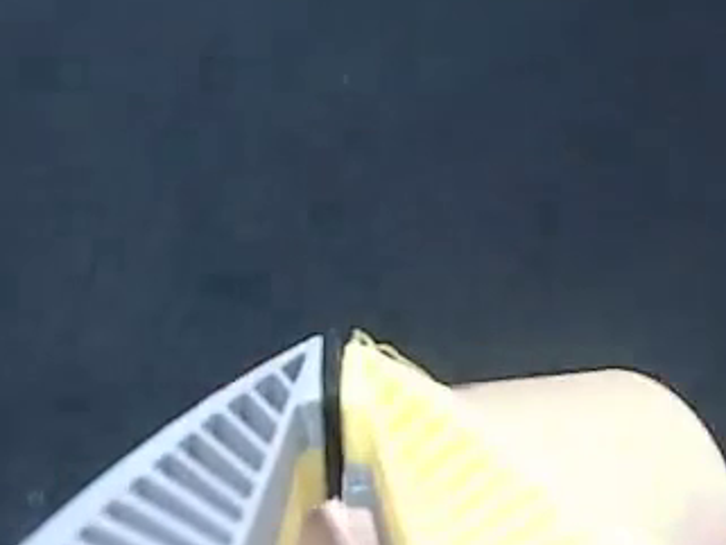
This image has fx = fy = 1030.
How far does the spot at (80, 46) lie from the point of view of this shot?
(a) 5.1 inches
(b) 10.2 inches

b

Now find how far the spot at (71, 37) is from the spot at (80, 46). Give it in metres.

0.003 metres

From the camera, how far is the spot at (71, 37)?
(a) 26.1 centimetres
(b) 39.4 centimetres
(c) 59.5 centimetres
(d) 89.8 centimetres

a

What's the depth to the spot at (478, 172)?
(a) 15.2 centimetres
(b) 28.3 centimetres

b

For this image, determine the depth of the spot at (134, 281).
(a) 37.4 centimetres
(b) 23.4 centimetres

b

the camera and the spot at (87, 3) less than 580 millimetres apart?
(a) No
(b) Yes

b

